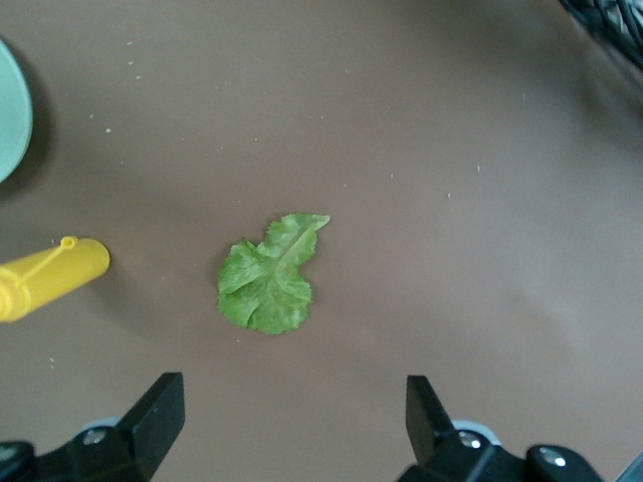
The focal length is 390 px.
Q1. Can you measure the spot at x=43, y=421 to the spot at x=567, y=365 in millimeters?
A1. 692

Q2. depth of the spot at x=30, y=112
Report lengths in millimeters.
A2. 407

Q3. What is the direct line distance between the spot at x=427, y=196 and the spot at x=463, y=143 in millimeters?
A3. 73

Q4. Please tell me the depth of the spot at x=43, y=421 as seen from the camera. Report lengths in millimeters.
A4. 502

